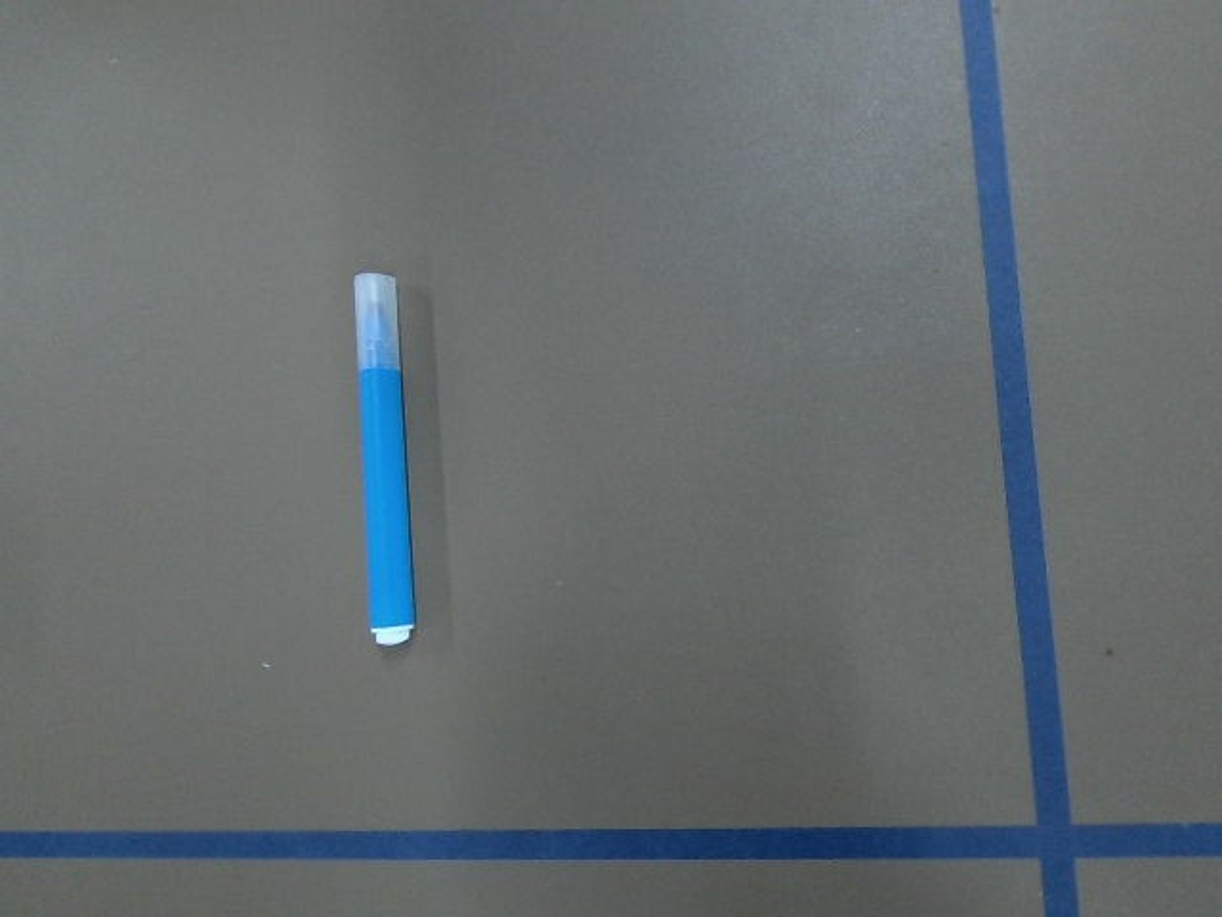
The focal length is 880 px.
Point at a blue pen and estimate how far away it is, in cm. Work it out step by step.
Pixel: (384, 434)
Endpoints: (374, 273), (393, 645)
Size in the image = sqrt((393 - 374)^2 + (645 - 273)^2) = 372 px
Physical size: about 13.5 cm
Distance = focal length * physical size / size in the image = 880 * 13.5 / 372 = 31.9 cm
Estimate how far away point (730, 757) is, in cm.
29.5
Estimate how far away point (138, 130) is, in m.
0.361
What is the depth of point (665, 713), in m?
0.300
